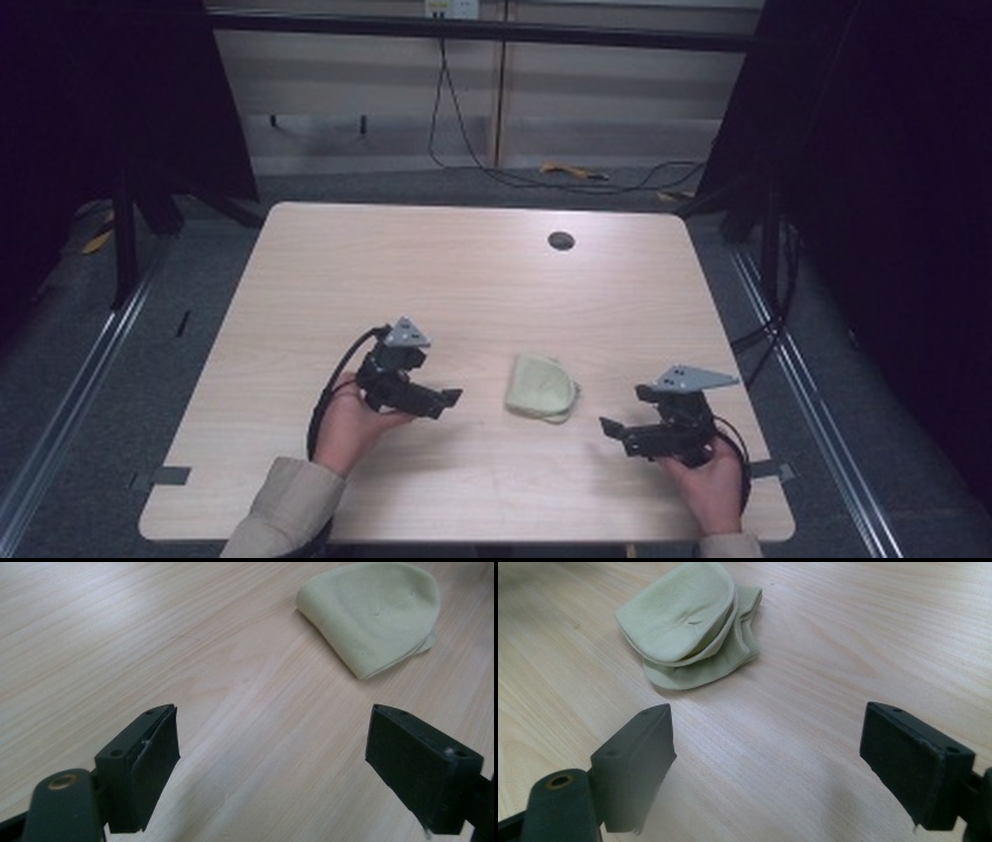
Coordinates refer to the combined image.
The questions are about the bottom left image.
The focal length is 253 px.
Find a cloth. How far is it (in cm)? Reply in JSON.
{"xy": [373, 611], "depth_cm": 19.1}
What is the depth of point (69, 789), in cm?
5.8
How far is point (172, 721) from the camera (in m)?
0.092
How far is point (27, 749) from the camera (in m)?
0.133
